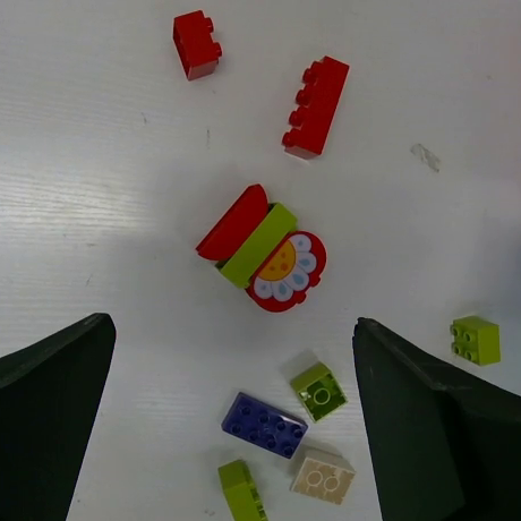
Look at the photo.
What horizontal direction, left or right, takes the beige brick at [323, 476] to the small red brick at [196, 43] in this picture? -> left
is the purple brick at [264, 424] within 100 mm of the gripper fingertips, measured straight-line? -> no
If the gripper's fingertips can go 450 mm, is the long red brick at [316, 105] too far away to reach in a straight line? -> no
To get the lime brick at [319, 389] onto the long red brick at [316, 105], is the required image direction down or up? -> up
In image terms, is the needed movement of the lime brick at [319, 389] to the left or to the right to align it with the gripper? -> left
